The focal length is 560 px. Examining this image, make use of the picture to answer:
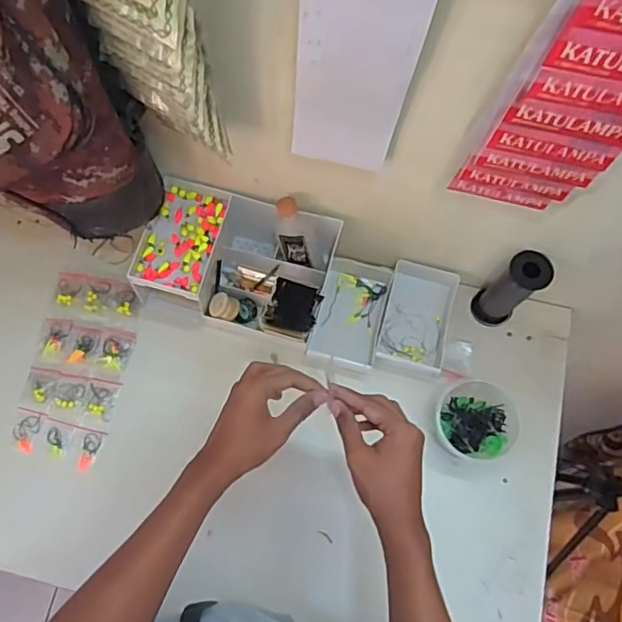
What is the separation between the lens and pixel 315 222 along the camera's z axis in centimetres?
71.0

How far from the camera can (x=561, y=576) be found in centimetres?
118.2

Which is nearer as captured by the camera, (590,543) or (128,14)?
(128,14)

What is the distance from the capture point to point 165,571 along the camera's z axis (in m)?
0.435

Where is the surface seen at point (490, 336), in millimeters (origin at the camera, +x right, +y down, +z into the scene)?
(236, 37, 777)

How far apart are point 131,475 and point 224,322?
229 mm

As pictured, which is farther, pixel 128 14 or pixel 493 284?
pixel 493 284

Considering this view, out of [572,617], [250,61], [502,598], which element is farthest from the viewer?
[572,617]

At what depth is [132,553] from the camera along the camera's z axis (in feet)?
1.418

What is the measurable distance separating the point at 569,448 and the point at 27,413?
3.992ft

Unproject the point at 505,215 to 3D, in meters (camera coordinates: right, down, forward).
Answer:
(0.226, -0.109, 0.703)

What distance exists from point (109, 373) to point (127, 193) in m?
0.236

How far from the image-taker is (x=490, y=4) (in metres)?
0.438

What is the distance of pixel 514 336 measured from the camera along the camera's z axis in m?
0.773

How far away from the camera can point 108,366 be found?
0.693 m

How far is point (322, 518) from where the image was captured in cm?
66.0

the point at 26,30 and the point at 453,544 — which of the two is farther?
the point at 453,544

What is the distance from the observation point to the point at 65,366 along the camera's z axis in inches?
27.24

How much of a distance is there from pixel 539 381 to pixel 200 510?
0.485m

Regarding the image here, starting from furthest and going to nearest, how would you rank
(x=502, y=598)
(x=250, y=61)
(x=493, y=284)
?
(x=493, y=284)
(x=502, y=598)
(x=250, y=61)

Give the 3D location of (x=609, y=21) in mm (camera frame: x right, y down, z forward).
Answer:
(180, -175, 381)

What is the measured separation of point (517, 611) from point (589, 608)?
56.0 cm

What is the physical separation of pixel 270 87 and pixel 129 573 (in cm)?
44.9
